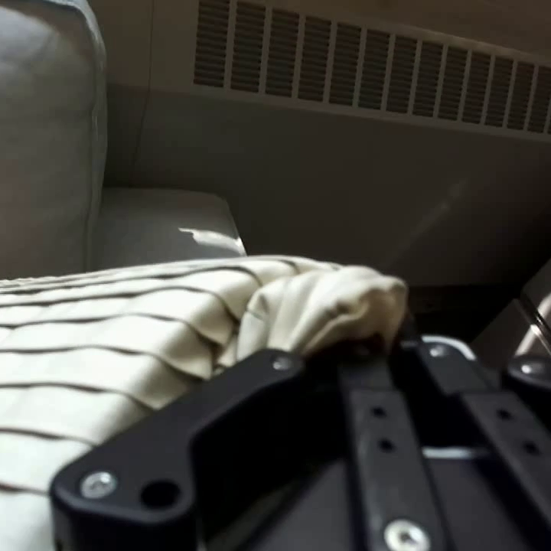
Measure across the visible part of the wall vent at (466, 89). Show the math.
Physical size ≈ 11.0 cm
Endpoints: (461, 122), (472, 50)
Apparent size = √((472 − 461)² + (122 − 50)²) = 73 px
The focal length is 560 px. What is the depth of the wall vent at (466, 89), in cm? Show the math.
Distance = focal length × physical size ÷ apparent size = 560 × 11.0 ÷ 73 = 84.4 cm
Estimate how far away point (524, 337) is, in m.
1.158
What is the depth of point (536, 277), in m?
1.129
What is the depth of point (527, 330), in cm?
115.0
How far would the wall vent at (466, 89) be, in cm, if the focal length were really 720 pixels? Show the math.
Distance = focal length × physical size ÷ apparent size = 720 × 11.0 ÷ 73 = 108.5 cm
